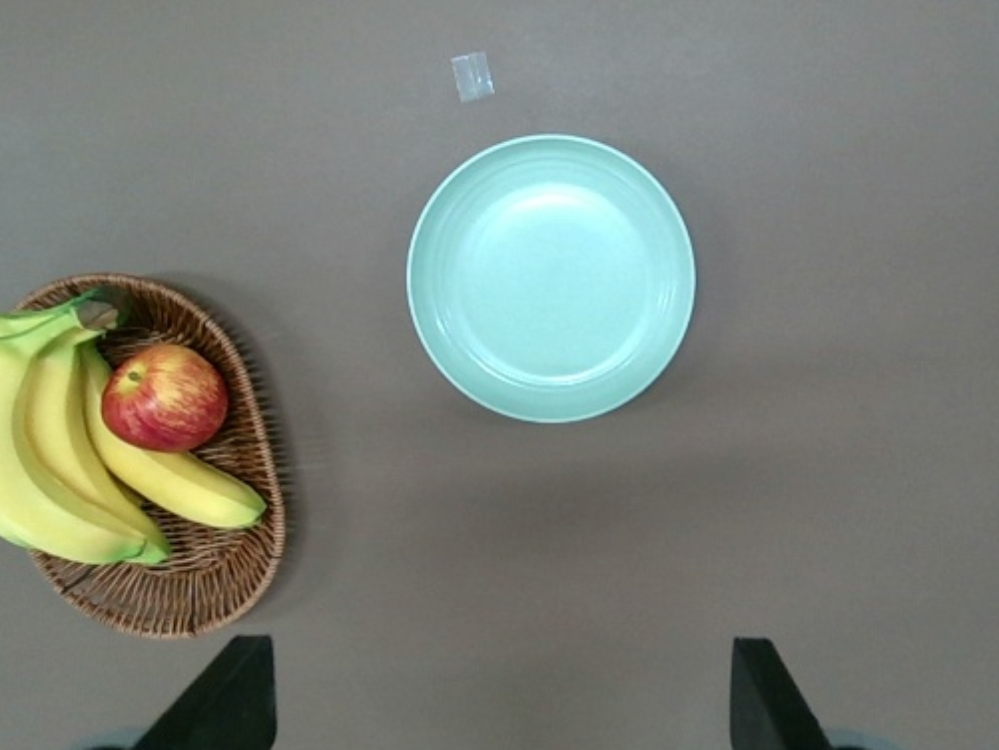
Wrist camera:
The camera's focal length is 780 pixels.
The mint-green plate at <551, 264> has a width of 19.7 centimeters.
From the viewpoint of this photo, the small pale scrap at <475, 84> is 53.0 centimeters away.
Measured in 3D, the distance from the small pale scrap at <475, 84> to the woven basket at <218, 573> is 41.5 centimeters.
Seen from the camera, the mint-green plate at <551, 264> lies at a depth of 54.6 centimeters.
